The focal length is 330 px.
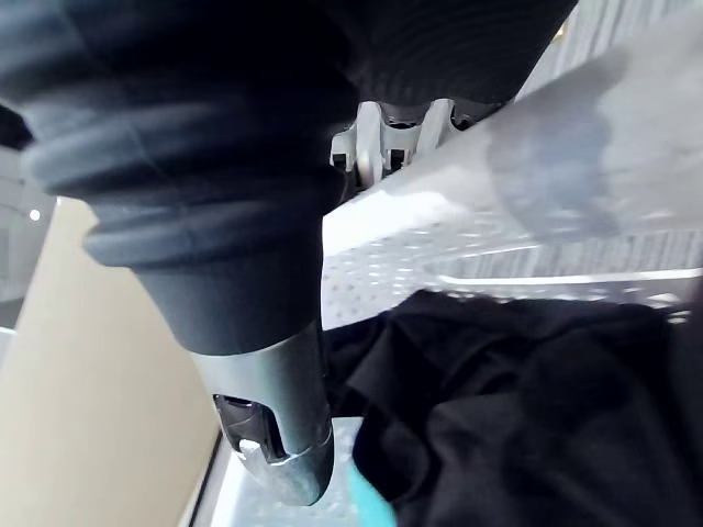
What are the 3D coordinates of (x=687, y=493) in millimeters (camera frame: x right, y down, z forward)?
(69, 44, 63)

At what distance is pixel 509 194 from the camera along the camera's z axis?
3.01 inches

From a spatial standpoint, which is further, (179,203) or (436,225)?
(436,225)

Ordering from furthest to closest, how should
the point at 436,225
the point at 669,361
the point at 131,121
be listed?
the point at 436,225 > the point at 669,361 > the point at 131,121

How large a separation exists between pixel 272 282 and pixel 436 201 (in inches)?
2.27

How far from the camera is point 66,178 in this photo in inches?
1.86

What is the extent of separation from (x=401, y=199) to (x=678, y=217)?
63 millimetres

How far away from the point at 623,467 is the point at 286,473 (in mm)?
72

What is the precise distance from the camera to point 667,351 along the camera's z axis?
68 mm

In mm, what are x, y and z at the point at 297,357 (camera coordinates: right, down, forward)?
(-9, 16, 67)

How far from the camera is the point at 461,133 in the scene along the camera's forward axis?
0.257 ft

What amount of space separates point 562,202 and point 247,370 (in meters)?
0.074

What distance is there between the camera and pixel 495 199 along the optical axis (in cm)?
8.0

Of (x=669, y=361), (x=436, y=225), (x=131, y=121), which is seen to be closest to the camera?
(x=131, y=121)

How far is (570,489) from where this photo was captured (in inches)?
2.96

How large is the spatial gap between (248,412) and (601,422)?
0.079 metres

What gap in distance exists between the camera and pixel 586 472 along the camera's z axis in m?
0.074

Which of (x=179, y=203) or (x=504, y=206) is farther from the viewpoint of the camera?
(x=504, y=206)

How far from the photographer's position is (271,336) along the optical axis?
62mm

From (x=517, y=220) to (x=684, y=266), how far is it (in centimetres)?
3.4

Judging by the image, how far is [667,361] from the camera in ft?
0.222

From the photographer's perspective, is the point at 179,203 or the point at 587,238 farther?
the point at 587,238

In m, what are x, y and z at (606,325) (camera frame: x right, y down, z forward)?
(0.068, 0.013, 0.084)
